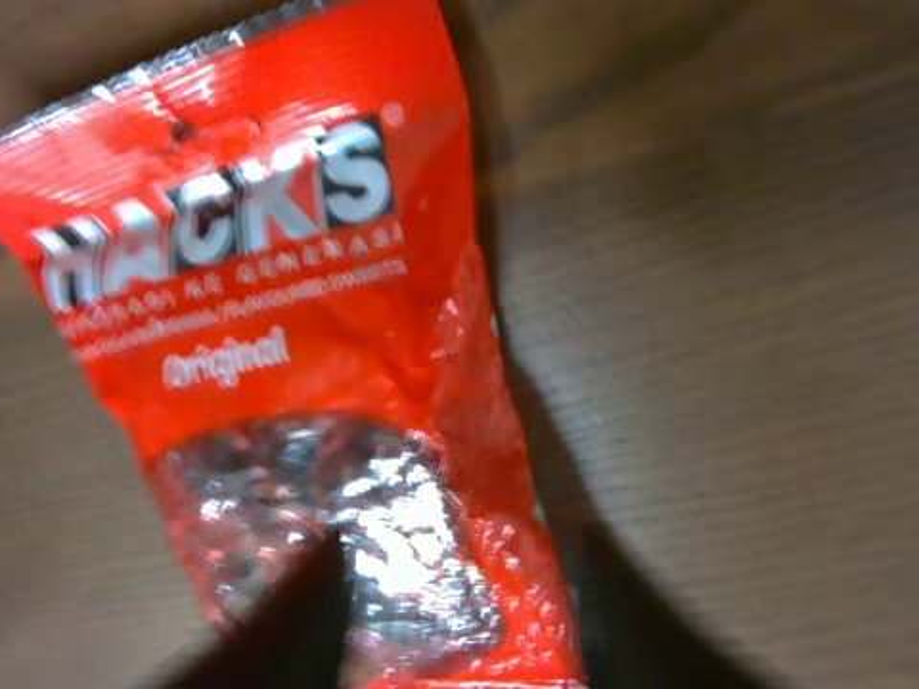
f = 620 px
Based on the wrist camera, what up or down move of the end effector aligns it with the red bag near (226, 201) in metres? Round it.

0.04 up

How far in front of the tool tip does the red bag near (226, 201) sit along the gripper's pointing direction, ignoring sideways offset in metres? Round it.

0.06

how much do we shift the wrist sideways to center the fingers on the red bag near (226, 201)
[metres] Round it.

0.05 left

